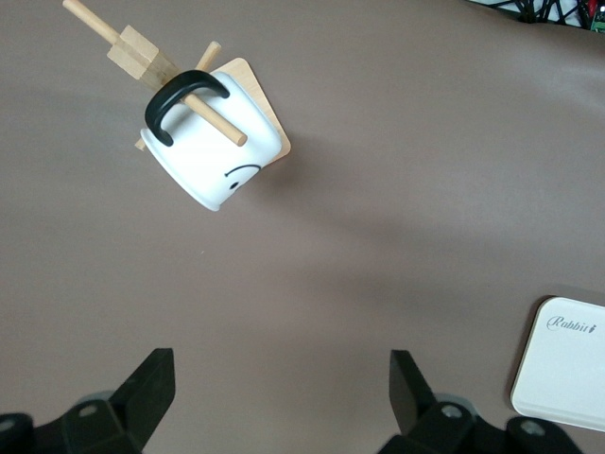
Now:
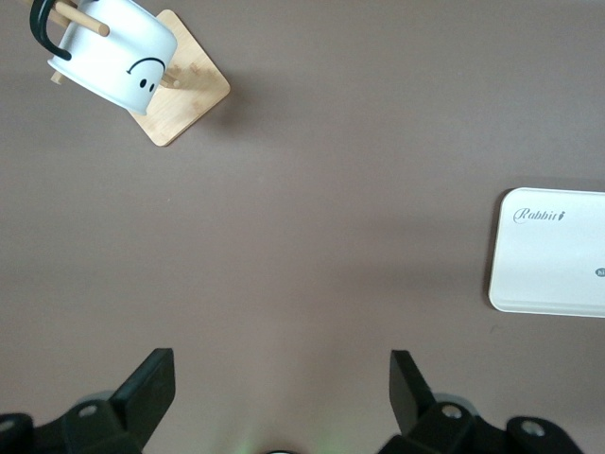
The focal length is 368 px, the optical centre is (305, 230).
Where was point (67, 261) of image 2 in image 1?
[77, 299]
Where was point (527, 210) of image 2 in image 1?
[561, 319]
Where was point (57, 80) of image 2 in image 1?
[139, 147]
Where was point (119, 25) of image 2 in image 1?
[241, 121]
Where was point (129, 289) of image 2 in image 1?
[141, 339]
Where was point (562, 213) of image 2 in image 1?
[594, 326]
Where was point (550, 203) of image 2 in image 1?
[584, 316]
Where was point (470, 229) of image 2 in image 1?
[503, 328]
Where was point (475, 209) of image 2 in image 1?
[511, 309]
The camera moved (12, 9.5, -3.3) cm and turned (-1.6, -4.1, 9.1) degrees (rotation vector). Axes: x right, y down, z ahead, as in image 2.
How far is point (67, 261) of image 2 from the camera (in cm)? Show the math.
Same point in image 1: (77, 299)
Lens distortion: small
Without the rotation = (77, 299) rotated by (1.6, 4.1, -9.1) degrees = (125, 318)
Parallax in x = 125 - 67 = 58 px
Pixels from centre = 125 - 305 = -180 px
Depth = (focal length · move right - pixels from centre · move ahead) / parallax = (368 · 12 - (-180) · (-3.3)) / 58 = (4416 - 594) / 58 = 3822 / 58 = 65.9 cm
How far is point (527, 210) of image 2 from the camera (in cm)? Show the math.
Same point in image 1: (561, 319)
Lens distortion: small
Without the rotation = (561, 319) rotated by (1.6, 4.1, -9.1) degrees = (612, 267)
Parallax in x = 612 - 527 = 85 px
Pixels from centre = 612 - 305 = 307 px
Depth = (focal length · move right - pixels from centre · move ahead) / parallax = (368 · 12 - 307 · (-3.3)) / 85 = (4416 - (-1013.1)) / 85 = 5429.1 / 85 = 63.9 cm
